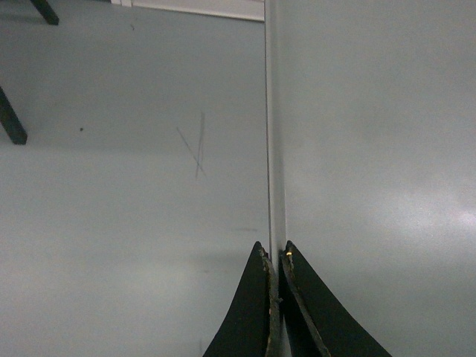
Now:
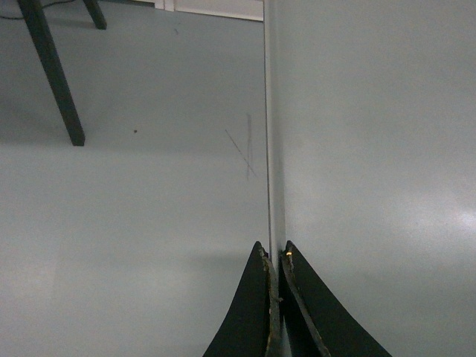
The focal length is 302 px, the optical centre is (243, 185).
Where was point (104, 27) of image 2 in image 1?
[55, 23]
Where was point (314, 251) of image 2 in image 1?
moved
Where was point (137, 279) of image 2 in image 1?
[72, 283]
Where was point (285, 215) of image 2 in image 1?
moved
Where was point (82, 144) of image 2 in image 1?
[24, 143]
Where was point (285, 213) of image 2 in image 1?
moved
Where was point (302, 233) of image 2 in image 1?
moved
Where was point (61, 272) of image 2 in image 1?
out of view
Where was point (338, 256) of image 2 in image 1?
moved
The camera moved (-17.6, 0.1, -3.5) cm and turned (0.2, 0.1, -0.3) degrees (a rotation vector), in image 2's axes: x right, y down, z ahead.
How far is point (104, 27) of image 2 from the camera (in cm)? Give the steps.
In image 1: (55, 23)
Lens distortion: small
Without the rotation = (55, 23) rotated by (-0.2, -0.1, 0.3) degrees = (55, 23)
Disparity in x = 55 - 104 = -49 px
Pixels from centre = 55 - 243 = -188 px
Depth = (focal length · move right - pixels from centre · move ahead) / disparity = (302 · (-17.6) - (-188) · (-3.5)) / (-49) = (-5315.2 - 658) / (-49) = -5973.2 / (-49) = 121.9 cm
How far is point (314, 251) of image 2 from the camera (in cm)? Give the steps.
In image 1: it moved, so can't triangulate
Estimated depth ≈ 11.0 cm
